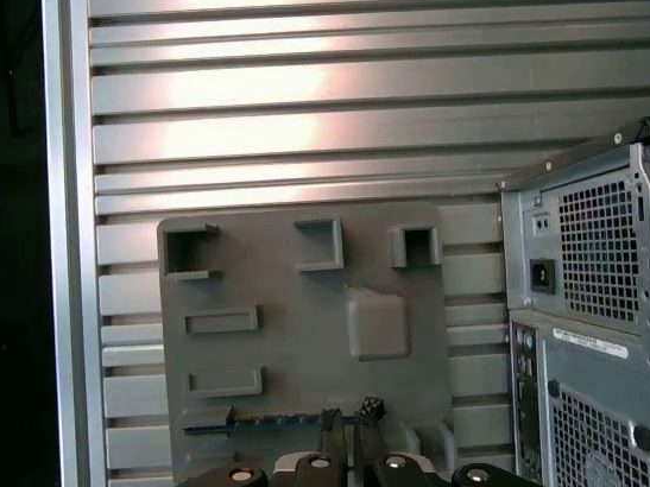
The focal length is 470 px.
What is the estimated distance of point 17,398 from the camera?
3.707ft

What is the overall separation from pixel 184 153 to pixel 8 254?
1.032m

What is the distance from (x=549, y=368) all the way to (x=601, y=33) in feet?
0.898

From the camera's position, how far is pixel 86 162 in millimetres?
369

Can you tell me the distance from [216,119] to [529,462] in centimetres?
34.8

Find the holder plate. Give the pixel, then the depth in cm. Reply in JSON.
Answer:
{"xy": [298, 289], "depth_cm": 36.2}

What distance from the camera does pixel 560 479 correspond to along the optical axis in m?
0.298

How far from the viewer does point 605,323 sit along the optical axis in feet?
0.864

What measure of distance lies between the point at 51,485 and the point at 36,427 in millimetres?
146

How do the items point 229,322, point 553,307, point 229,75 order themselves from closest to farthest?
1. point 553,307
2. point 229,322
3. point 229,75

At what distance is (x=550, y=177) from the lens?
11.81 inches

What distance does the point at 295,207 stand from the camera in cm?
37.1

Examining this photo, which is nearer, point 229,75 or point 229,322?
point 229,322

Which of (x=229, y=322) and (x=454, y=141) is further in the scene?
(x=454, y=141)

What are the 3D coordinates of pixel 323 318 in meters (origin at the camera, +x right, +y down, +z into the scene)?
(-0.001, 0.058, 0.361)

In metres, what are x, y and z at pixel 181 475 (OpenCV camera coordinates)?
(-0.109, 0.177, 0.353)

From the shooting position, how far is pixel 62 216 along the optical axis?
36.6cm

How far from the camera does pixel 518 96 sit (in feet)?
1.247

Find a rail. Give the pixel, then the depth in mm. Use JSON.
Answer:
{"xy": [57, 253], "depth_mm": 365}
